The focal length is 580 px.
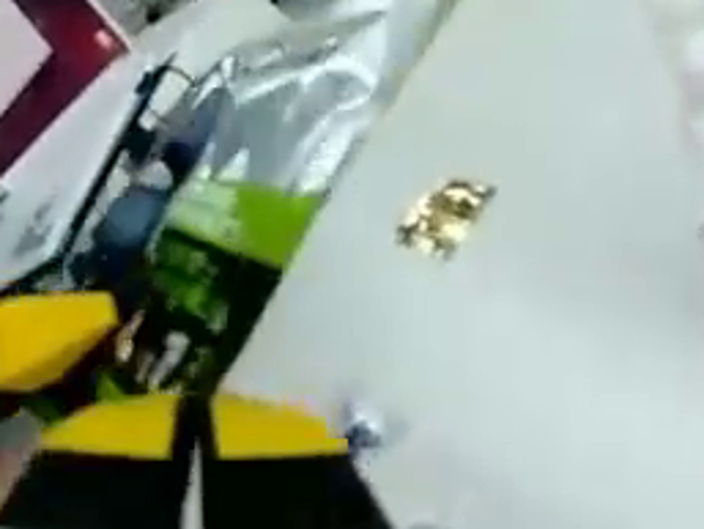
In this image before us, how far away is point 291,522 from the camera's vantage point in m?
0.080

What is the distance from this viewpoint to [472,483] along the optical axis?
269 millimetres

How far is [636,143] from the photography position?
1.055 feet

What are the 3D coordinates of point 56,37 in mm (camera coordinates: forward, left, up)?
(505, 304, 234)

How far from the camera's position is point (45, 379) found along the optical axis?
6.04 inches

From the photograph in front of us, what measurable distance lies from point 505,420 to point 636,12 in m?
0.311

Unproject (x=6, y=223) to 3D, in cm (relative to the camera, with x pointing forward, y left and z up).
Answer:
(53.5, 36.6, 3.3)

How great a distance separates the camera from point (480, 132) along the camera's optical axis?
0.436 metres

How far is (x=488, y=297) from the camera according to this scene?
33.9 cm

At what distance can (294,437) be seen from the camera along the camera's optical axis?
0.106 m

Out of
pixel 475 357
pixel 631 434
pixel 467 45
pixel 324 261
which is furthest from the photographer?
pixel 467 45

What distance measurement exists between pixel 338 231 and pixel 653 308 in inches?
11.15

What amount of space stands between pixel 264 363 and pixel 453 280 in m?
0.159

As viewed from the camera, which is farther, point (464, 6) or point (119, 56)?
point (464, 6)

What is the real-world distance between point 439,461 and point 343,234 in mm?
235

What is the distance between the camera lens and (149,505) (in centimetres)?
7.9

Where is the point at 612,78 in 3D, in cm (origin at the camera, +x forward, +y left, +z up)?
(36.5, -19.2, 11.7)

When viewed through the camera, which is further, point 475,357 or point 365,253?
point 365,253

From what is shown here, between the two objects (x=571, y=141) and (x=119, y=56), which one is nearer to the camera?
(x=571, y=141)

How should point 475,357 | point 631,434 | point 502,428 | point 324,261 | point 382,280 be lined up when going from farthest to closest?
point 324,261
point 382,280
point 475,357
point 502,428
point 631,434

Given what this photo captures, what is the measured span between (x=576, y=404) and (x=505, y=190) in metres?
0.168

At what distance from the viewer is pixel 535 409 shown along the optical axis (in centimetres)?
27.4

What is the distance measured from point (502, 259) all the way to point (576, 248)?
5.1cm
